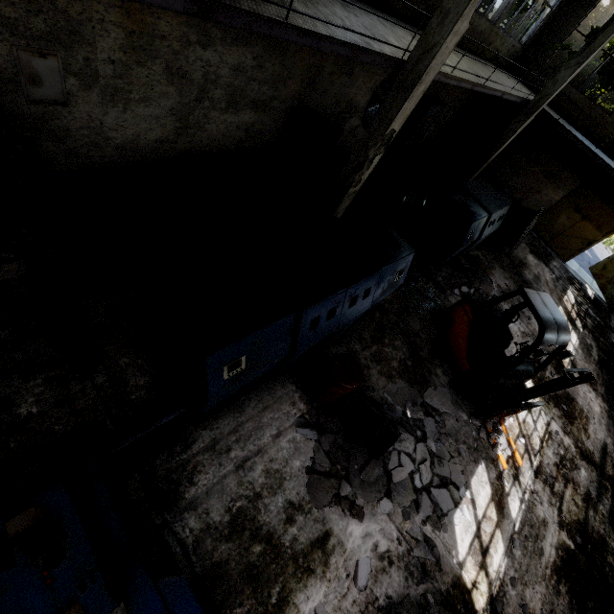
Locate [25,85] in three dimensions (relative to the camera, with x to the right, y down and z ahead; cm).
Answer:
(-436, -343, 476)

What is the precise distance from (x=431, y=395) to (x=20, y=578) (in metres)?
6.98

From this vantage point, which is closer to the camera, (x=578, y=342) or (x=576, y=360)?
(x=576, y=360)

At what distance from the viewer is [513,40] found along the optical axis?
1267 centimetres

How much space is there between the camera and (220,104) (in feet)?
23.0

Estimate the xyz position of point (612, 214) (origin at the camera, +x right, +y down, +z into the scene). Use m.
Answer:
(14.14, -4.28, 14.20)

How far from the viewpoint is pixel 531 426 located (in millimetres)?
8070

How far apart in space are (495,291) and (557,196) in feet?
29.2

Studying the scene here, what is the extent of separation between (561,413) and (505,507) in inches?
170

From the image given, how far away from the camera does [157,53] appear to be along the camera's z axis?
18.0ft

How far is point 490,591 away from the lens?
5316 mm

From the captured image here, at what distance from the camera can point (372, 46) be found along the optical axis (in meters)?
5.20

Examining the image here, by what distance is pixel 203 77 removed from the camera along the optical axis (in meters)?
6.30

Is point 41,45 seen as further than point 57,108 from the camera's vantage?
No

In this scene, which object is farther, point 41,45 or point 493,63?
point 493,63

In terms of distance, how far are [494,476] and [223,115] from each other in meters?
10.2

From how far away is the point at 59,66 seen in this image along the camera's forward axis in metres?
4.82

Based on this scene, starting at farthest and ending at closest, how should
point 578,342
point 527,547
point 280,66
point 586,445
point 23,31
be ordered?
point 578,342
point 586,445
point 280,66
point 527,547
point 23,31

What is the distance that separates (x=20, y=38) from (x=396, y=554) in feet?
31.5

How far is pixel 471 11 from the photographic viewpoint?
16.5 ft

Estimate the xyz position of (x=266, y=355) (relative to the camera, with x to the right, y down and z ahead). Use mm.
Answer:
(-596, 708, 4484)

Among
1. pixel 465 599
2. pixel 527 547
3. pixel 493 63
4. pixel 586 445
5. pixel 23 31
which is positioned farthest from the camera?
pixel 493 63

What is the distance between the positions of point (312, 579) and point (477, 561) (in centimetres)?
327
